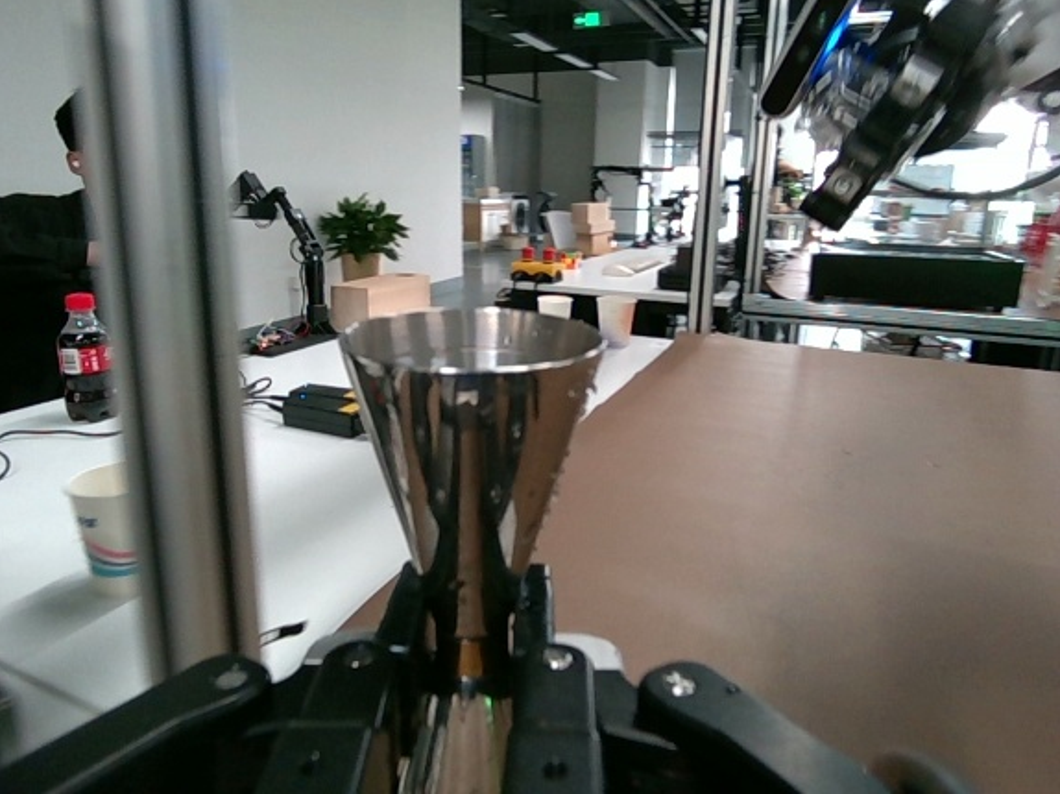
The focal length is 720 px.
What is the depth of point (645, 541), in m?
0.599
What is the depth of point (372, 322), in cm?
13.8
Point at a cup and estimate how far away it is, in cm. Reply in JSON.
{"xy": [96, 490], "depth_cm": 50.6}
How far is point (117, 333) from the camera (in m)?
0.279
